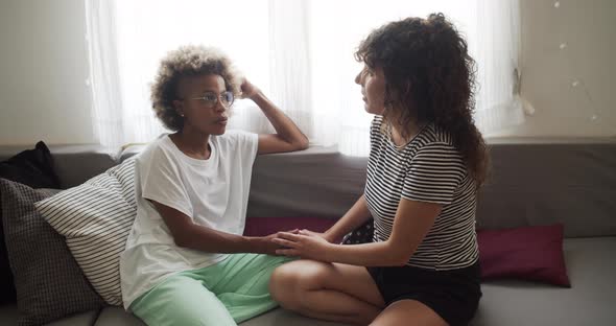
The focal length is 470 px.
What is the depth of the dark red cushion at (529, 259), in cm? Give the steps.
Edge pixels: (479, 256), (564, 256)
True span: about 28.7 cm
Span in pixels = 564 - 479 = 85 px
Depth = focal length * true span / span in pixels = 470 * 28.7 / 85 = 158.7 cm
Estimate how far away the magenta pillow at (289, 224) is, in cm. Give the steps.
Edge pixels: (245, 226), (332, 225)
True span: about 32.5 cm
Span in pixels = sqrt((332 - 245)^2 + (226 - 225)^2) = 87 px
Depth = focal length * true span / span in pixels = 470 * 32.5 / 87 = 175.6 cm
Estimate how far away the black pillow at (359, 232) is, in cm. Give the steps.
Edge pixels: (341, 243), (373, 221)
True span: about 13.3 cm
Span in pixels = sqrt((373 - 341)^2 + (243 - 221)^2) = 39 px
Depth = focal length * true span / span in pixels = 470 * 13.3 / 39 = 160.3 cm
